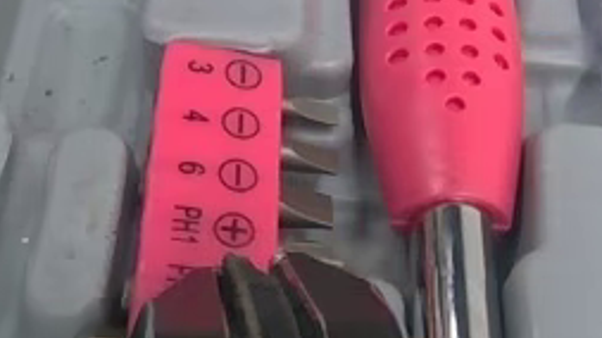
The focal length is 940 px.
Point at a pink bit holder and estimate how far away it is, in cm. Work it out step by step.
Location: (198, 172)
Edges: (145, 178), (280, 193)
Size in pixels = sqrt((280 - 145)**2 + (193 - 178)**2) = 136 px
True size ~ 1.6 cm
Depth = focal length * true size / size in pixels = 940 * 1.6 / 136 = 11.1 cm
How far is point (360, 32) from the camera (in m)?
0.131
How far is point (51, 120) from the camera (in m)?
0.127
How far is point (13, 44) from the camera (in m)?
0.134
